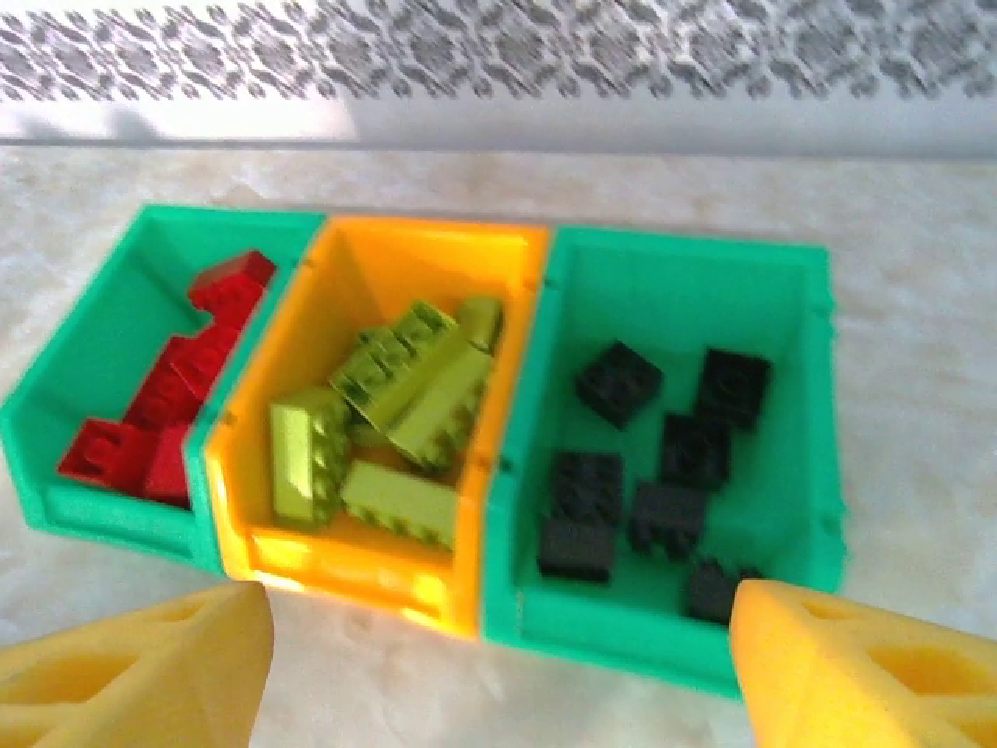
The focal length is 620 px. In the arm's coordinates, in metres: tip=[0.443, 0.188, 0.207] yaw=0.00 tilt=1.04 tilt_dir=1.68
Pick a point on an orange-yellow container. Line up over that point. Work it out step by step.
Orange-yellow container: pixel (368, 265)
Where the gripper would land: (582, 716)
Error right in the image ≈ -0.095 m
Error up in the image ≈ 0.213 m
Image right, in the arm's axes = (cos(yaw), sin(yaw)) = (cos(0.00), sin(0.00)) = (1.000, 0.000)
Image up, in the arm's axes = (-sin(yaw), cos(yaw)) = (0.000, 1.000)
Move = error right × image right + error up × image up = -0.095 × (1.000, 0.000) + 0.213 × (0.000, 1.000) = (-0.095, 0.213) m
New position = tip + move = (0.443, 0.188) + (-0.095, 0.213) = (0.348, 0.401) m
Length of the move = √((-0.095)² + 0.213²) = 0.233 m
Lined up before the move (within 0.02 m)? 0.233 ≥ 0.02, so no
